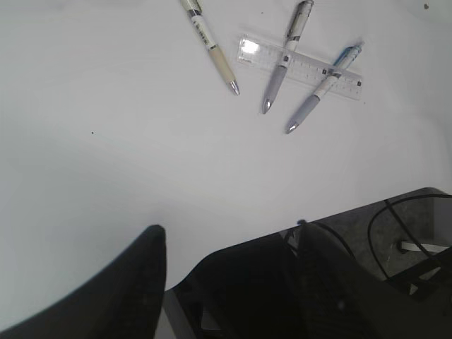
The ruler near (256, 53): left or right of the hand?
Answer:
right
Hey, is the pen near (201, 27) within 20cm of your fingertips right now?
Answer:
No.
Along the approach vector, what's the offset from the TCP to the ruler near (256, 53)? In centimeters, please. Just the number.
Answer:
29.1
